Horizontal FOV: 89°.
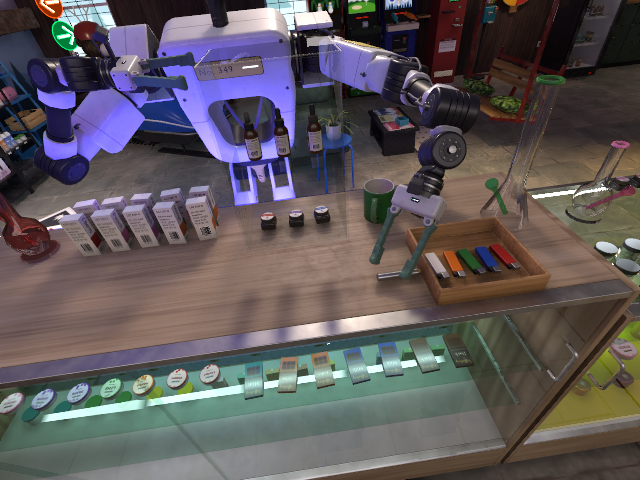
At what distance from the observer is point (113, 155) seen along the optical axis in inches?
162.38

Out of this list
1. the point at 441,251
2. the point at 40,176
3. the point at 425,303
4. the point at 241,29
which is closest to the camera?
the point at 425,303

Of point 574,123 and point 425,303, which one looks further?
point 574,123

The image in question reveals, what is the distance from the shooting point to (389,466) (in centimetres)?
116.3

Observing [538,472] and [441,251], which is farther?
[538,472]

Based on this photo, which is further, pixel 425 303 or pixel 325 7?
pixel 325 7

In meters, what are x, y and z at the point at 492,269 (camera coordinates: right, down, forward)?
(0.362, 0.062, 0.677)

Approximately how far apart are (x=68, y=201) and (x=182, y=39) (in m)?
3.188

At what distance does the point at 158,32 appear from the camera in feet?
15.688

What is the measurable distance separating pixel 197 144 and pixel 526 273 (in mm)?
4249

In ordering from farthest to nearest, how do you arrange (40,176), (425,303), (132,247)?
(40,176)
(132,247)
(425,303)

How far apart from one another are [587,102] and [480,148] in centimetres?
208.5

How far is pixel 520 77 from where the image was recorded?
3.344 metres

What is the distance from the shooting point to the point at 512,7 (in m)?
5.049

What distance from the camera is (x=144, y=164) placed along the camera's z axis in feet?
12.579

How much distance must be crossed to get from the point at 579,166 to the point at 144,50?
3.582 m

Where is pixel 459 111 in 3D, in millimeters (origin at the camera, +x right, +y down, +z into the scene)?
(262, -241, 606)

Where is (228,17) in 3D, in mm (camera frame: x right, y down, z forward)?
(-284, -692, 1004)

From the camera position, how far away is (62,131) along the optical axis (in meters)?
0.892

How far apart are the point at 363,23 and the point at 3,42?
4.684 meters

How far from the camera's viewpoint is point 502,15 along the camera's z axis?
514.3 cm

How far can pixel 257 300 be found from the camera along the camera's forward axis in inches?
27.09

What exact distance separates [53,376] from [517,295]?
35.22 inches
